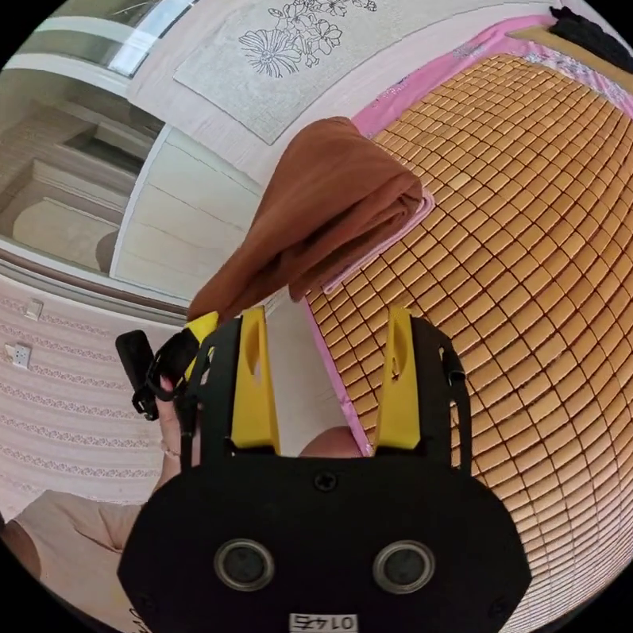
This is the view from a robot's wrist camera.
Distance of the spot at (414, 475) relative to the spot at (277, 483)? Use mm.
34
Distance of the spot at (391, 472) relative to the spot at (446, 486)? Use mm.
16
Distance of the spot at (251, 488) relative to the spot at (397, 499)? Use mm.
36
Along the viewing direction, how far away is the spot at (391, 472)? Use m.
0.046
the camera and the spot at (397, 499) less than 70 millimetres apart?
Yes.
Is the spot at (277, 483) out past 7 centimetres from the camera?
No.
